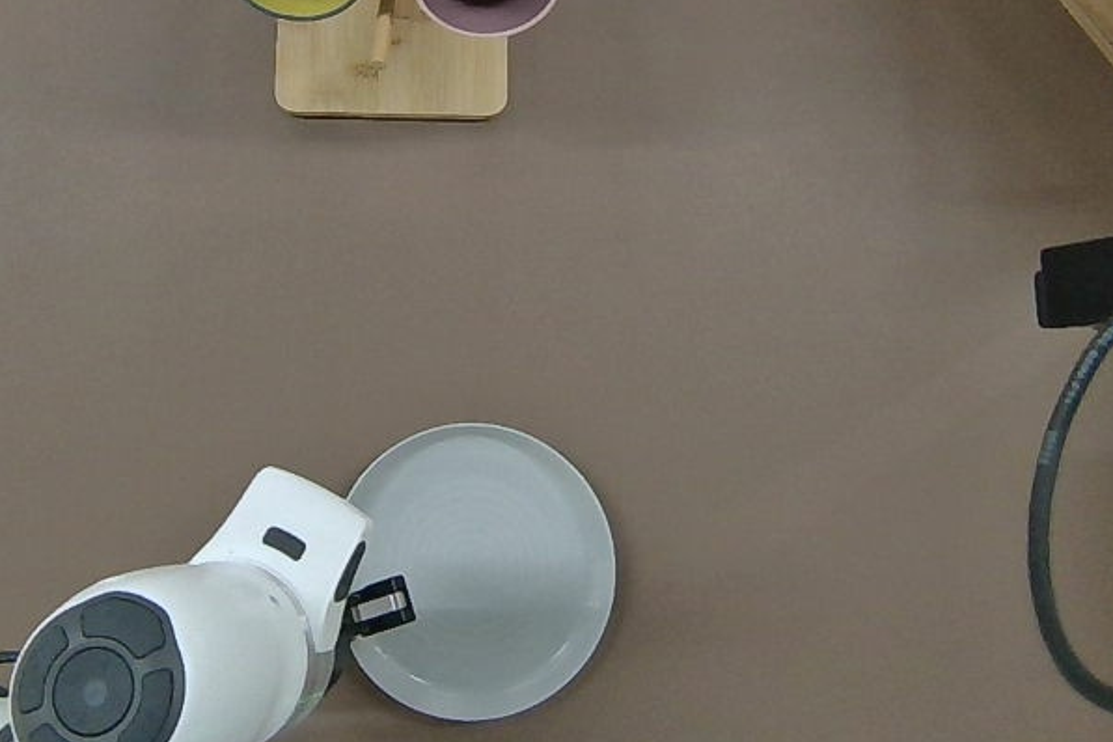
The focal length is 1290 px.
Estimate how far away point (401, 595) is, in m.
0.738
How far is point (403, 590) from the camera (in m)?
0.740
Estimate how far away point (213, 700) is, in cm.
50.1
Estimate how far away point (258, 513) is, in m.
0.642
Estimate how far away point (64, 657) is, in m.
0.493
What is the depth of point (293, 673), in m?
0.589
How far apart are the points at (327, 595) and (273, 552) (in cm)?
3.4
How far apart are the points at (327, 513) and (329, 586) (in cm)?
3.5
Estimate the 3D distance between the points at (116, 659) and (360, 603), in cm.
25.3
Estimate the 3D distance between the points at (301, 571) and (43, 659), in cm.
15.7
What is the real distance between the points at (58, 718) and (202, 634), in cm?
6.0
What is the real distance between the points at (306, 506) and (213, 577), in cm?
8.9
